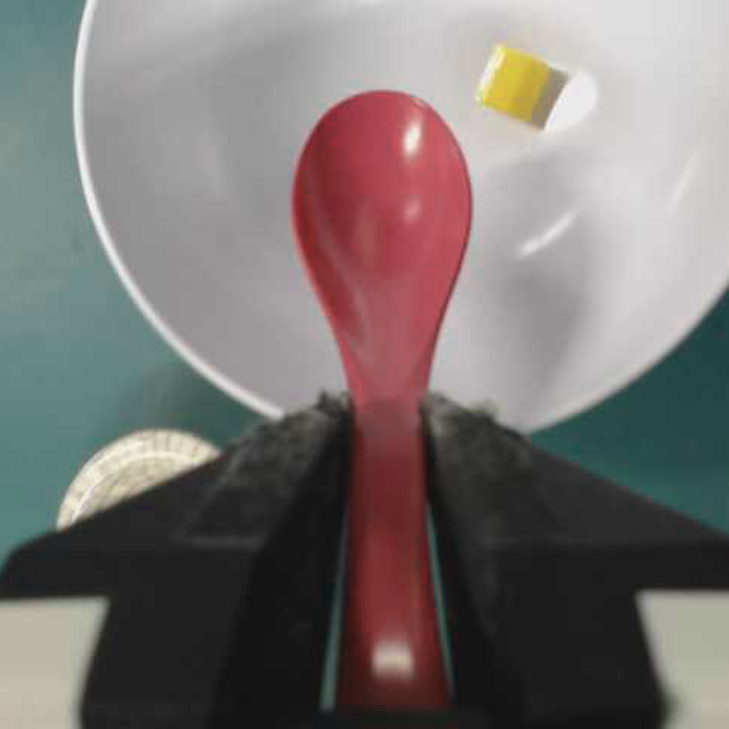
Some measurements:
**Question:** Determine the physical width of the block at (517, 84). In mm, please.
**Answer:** 16 mm

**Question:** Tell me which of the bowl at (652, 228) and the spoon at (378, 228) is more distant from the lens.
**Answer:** the bowl

